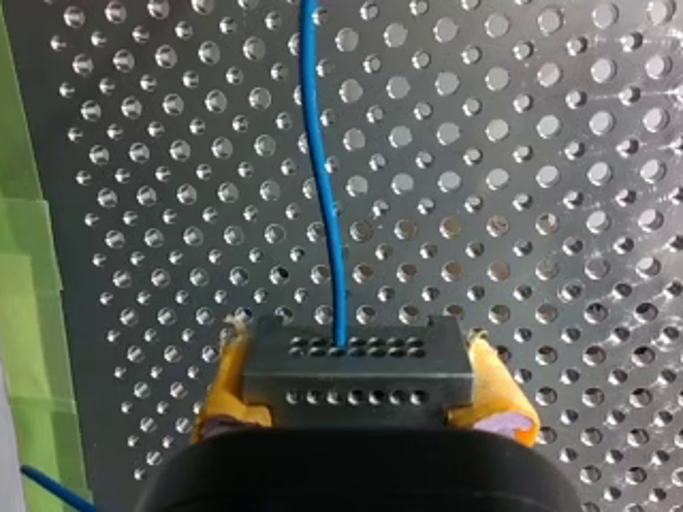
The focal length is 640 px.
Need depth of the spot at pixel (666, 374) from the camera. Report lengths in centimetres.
about 28.3cm
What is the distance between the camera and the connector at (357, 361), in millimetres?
about 116mm
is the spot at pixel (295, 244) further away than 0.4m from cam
no
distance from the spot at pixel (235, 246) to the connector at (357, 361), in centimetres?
about 19.3cm
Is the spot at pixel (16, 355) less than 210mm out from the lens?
no
